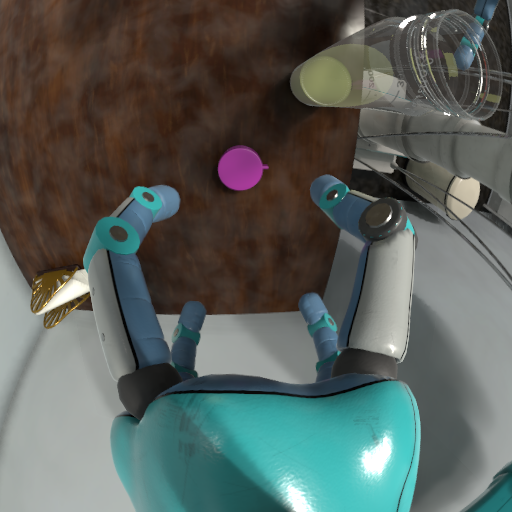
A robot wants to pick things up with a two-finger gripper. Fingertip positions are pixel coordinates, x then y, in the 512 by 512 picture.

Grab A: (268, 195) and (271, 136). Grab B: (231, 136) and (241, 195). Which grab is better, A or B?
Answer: B

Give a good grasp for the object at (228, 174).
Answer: [[239, 194], [241, 135]]

